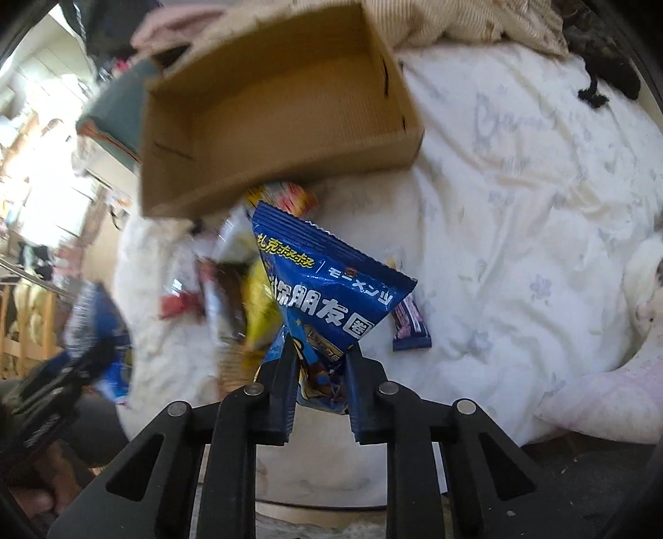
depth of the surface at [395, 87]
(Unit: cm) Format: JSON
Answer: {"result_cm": 17.7}
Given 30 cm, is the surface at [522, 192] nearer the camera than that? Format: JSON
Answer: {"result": true}
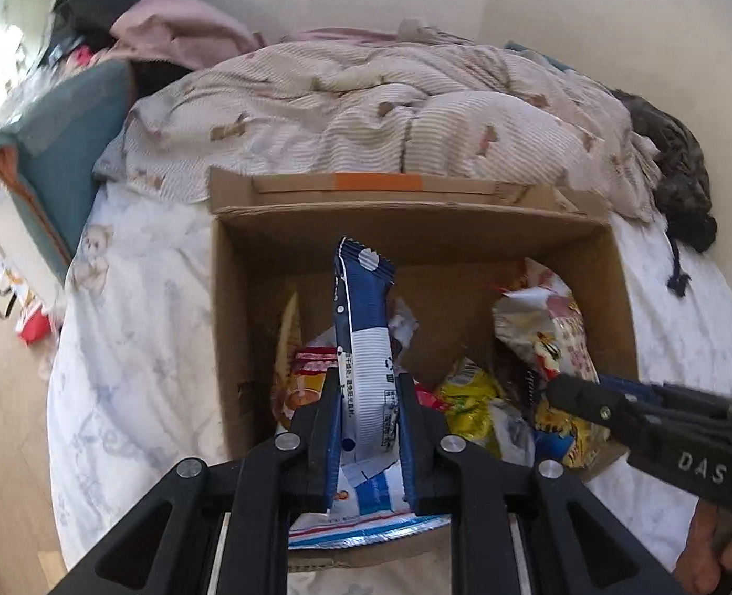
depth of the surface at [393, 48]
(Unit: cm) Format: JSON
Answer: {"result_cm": 51.7}
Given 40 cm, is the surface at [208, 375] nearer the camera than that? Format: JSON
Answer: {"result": true}
